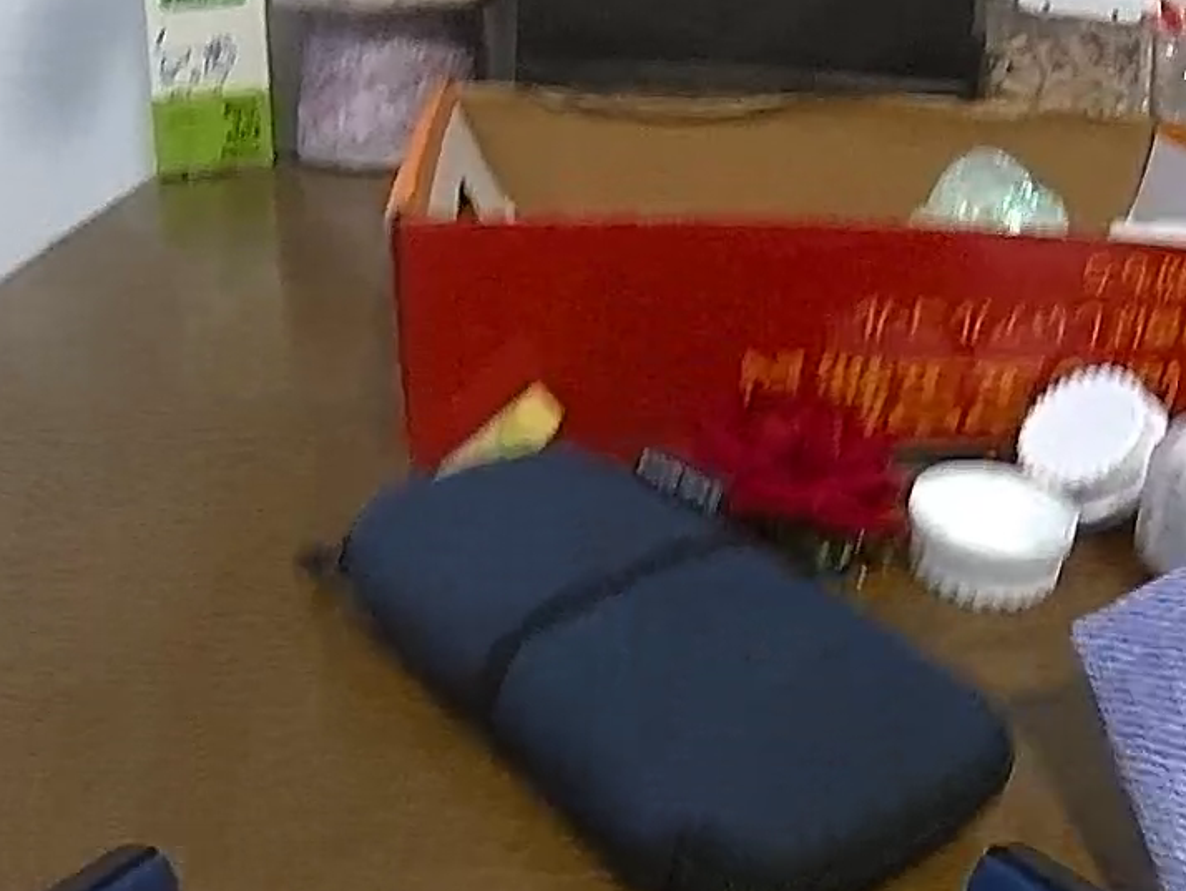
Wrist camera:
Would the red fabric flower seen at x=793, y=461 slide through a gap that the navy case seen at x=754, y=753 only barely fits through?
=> yes
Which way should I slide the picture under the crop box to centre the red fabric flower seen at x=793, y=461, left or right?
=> left
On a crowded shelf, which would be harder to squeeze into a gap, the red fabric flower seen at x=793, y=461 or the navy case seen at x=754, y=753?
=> the navy case
